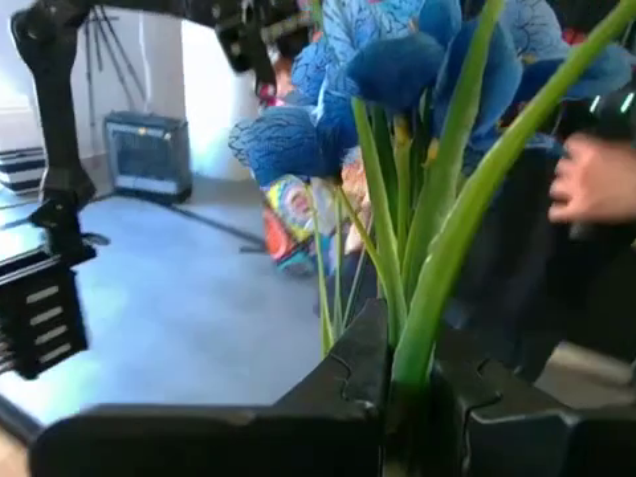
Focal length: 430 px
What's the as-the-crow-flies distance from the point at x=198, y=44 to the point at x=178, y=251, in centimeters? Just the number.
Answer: 156.6
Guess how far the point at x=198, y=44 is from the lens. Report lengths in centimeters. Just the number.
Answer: 316.6
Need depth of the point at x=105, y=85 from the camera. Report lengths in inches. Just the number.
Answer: 137.5
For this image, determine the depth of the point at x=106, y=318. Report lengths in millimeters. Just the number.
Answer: 2037
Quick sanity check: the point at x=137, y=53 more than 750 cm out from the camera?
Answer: No
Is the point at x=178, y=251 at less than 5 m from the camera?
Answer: Yes
